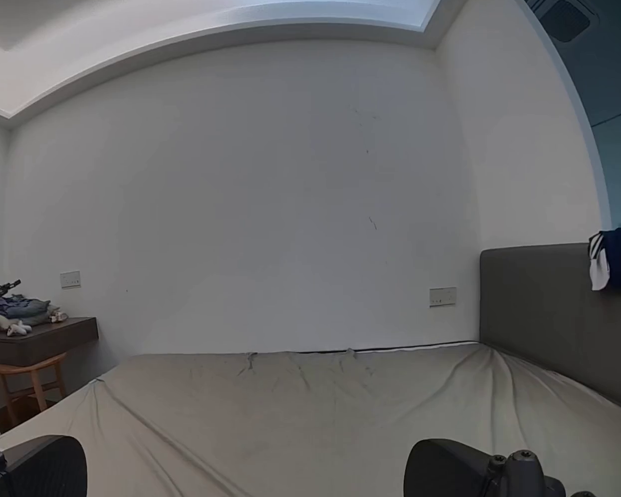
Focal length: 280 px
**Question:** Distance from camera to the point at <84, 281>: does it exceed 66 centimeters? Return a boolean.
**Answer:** True

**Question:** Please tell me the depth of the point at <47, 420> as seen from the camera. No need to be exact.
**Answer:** Roughly 51 centimeters.

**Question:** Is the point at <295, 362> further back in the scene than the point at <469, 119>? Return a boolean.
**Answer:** False

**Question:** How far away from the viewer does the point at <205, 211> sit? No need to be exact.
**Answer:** It's about 141 centimeters away.

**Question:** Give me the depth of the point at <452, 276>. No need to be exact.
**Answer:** The point at <452, 276> sits about 150 centimeters away.

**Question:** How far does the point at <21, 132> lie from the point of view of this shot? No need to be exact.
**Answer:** Approximately 133 centimeters.

